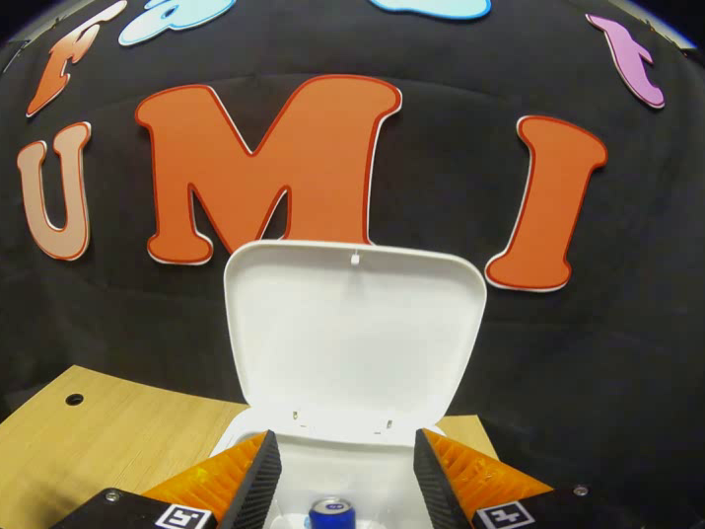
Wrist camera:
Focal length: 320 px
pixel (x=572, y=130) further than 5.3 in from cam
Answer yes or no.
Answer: yes
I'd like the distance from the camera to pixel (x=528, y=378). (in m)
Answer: The depth is 0.458 m.
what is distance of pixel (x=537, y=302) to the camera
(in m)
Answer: Roughly 0.394 m.
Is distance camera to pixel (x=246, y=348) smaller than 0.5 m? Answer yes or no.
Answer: yes
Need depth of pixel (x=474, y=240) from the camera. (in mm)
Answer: 356 mm from the camera.
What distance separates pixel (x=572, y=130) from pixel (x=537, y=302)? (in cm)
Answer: Roughly 27.9 cm in a straight line.
